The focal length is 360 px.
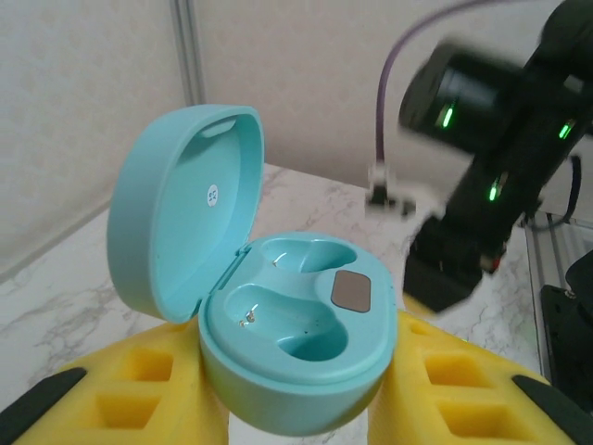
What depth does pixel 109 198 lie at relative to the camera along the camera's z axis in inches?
27.09

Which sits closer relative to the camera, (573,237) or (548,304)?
(548,304)

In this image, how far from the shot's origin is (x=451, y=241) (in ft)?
0.930

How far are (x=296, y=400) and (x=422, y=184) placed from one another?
2.479 ft

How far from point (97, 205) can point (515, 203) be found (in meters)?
0.664

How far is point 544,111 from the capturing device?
0.246 m

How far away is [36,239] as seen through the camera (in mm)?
580

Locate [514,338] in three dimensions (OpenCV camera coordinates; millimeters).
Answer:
(287, 151, 468)

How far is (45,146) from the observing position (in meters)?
0.555

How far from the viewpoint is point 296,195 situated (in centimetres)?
71.1

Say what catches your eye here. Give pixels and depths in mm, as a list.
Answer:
- lid (181,205): 81 mm
- teal charging case (292,344): 72 mm

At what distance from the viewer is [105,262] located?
55.2 centimetres

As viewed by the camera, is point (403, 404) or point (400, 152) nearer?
point (403, 404)

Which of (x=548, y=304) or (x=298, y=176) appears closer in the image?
(x=548, y=304)

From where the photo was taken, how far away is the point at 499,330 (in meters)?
0.477

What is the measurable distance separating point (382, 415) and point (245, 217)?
70 millimetres

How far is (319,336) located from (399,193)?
27.9cm

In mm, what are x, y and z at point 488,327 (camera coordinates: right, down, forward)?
(259, 140, 480)
